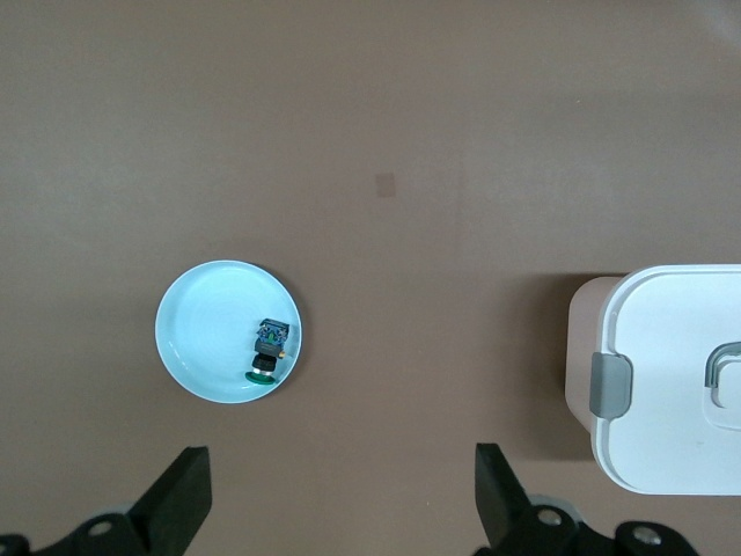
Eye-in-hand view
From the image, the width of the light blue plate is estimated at 18.3cm.
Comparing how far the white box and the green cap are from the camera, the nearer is the white box.
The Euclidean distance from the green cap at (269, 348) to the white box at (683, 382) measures 44.7cm.
